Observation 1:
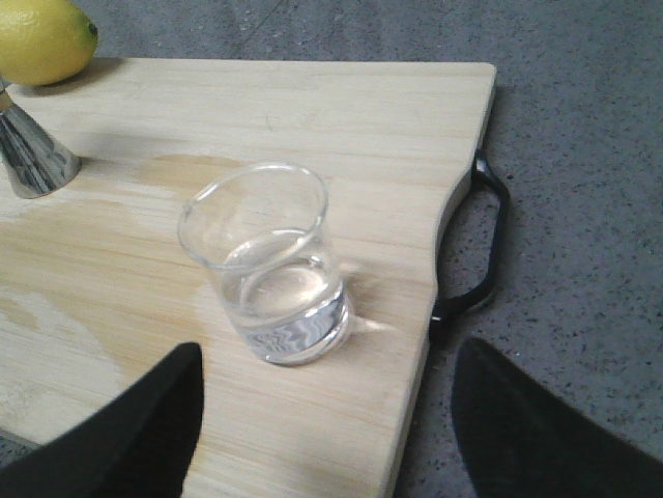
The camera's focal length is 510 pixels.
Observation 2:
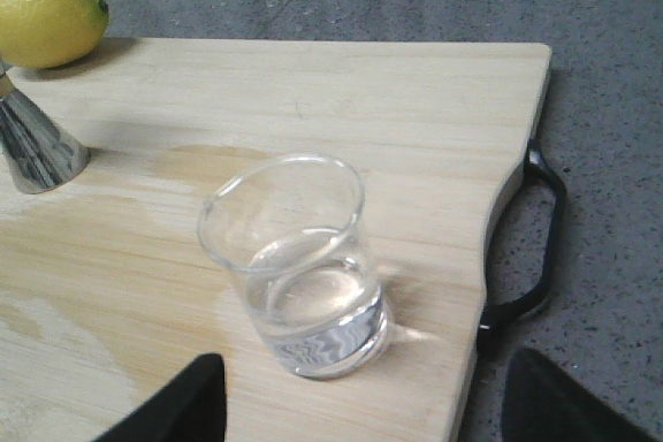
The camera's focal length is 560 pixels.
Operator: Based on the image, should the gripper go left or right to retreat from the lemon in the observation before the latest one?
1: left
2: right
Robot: 2
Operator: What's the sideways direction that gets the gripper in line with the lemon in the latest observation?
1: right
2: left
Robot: 2
